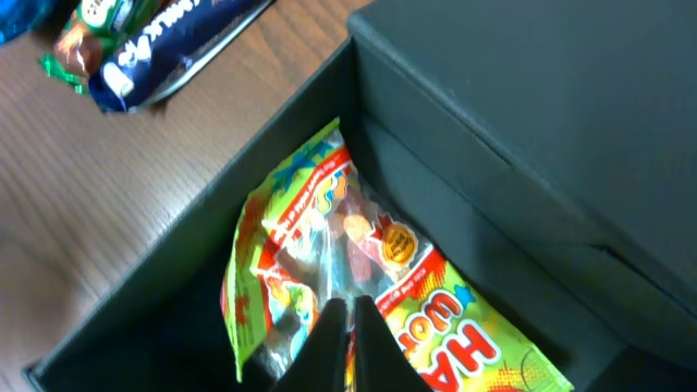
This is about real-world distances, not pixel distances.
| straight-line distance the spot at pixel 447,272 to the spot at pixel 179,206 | 16 cm |
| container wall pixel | 488,146 |
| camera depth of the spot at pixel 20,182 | 23 cm |
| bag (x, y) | 295,240 |
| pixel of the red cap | can't see any red cap |
